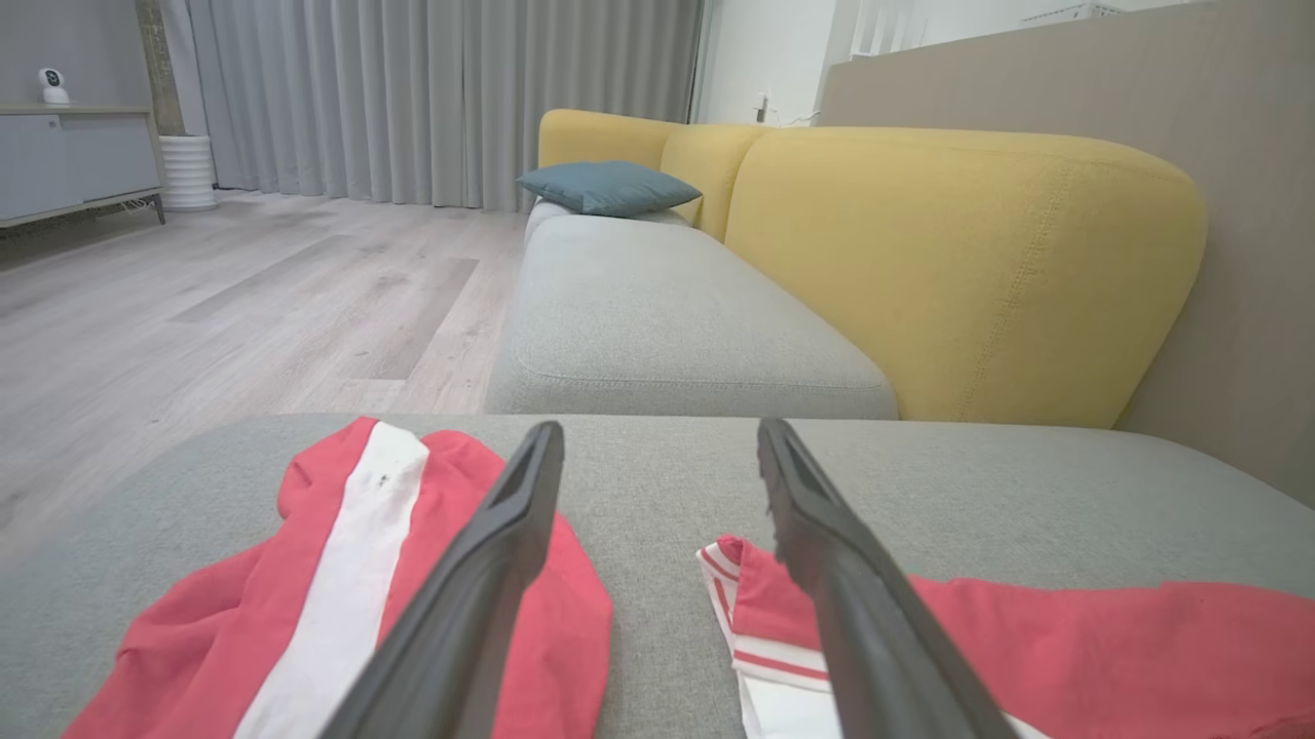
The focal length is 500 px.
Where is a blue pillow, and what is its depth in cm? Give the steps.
Location: (600, 188)
Edges: (527, 188), (696, 188)
Apparent size = 696 − 527 = 169 px
True size ≈ 59.0 cm
Distance from the camera = focal length × true size ÷ apparent size = 500 × 59.0 ÷ 169 = 174.6 cm
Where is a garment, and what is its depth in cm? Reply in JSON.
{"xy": [249, 648], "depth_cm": 19.6}
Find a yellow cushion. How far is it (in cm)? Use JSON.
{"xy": [988, 249], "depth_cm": 62.0}
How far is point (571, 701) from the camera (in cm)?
19.6
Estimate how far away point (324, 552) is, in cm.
23.2
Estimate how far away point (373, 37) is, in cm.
293.2
